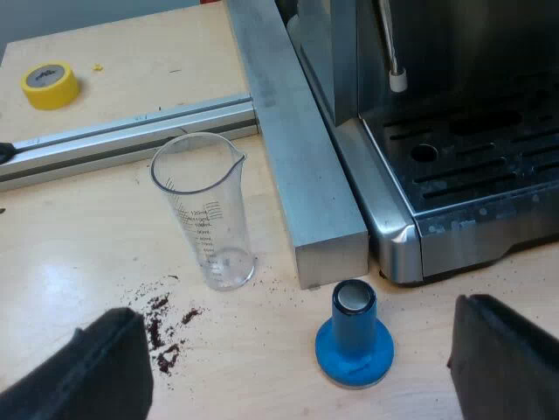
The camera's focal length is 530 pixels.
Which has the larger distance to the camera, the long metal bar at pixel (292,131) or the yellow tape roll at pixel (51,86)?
yellow tape roll
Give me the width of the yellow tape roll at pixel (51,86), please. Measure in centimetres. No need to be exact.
5
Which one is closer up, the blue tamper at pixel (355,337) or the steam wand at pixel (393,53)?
blue tamper
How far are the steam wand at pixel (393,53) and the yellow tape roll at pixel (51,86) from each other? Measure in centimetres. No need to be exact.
37
